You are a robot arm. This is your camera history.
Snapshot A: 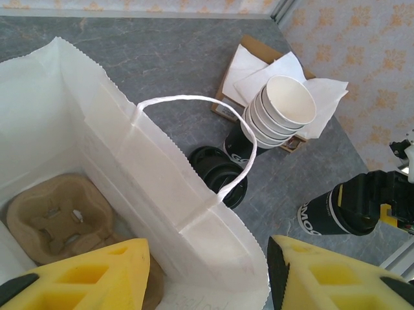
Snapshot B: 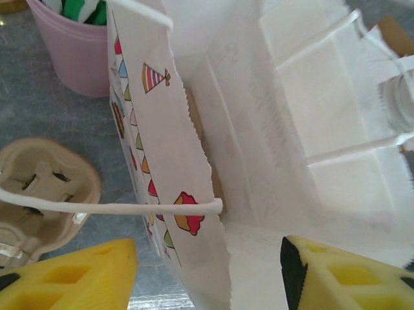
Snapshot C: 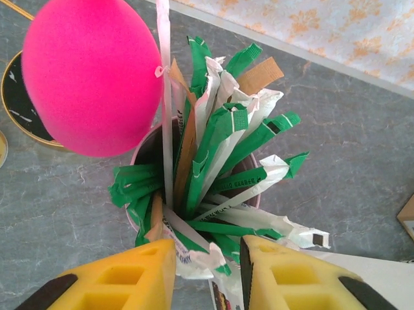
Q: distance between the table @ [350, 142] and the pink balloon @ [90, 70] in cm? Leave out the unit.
46.8
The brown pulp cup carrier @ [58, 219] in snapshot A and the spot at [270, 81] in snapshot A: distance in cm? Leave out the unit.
35.4
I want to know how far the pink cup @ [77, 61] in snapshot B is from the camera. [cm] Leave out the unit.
26.1
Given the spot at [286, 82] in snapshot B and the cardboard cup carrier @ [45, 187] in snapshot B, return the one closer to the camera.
spot at [286, 82] in snapshot B
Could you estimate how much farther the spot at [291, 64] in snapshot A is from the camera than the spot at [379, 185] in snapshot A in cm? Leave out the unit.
27.2
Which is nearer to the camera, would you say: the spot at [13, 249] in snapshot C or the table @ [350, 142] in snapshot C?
spot at [13, 249] in snapshot C
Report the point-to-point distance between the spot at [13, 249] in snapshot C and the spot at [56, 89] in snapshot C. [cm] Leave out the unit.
24.2
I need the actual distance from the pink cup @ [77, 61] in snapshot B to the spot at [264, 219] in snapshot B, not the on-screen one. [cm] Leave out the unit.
25.5
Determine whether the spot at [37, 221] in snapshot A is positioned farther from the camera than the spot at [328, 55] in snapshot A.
No.
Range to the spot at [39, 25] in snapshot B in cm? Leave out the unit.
23.2
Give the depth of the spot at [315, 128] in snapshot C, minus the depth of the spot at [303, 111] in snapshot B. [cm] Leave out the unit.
26.0
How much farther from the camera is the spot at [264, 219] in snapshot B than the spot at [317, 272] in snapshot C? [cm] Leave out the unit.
20.6
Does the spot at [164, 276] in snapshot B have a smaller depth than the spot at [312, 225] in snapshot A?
Yes.
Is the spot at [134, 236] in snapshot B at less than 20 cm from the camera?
No.
